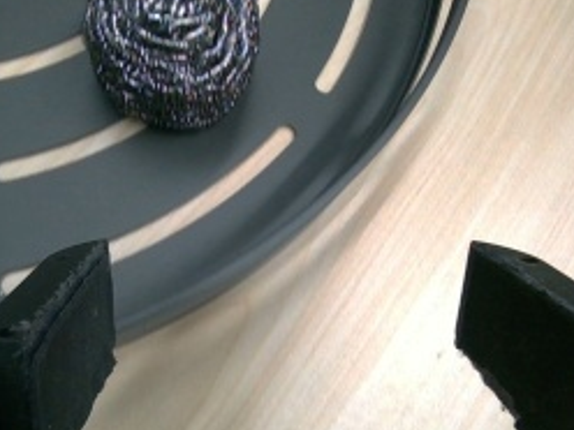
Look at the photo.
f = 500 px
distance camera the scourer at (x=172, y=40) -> About 15.3 cm.
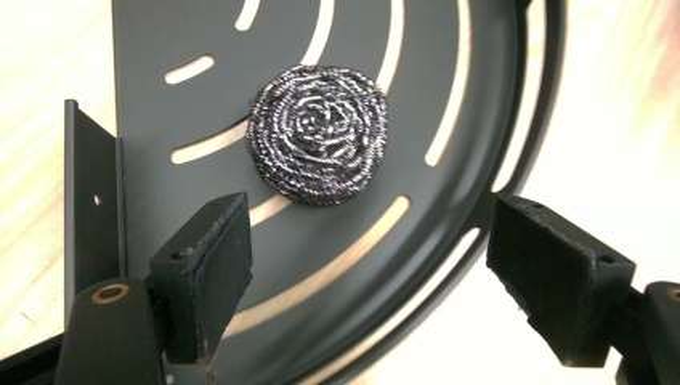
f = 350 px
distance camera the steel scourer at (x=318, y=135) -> About 13.0 cm.
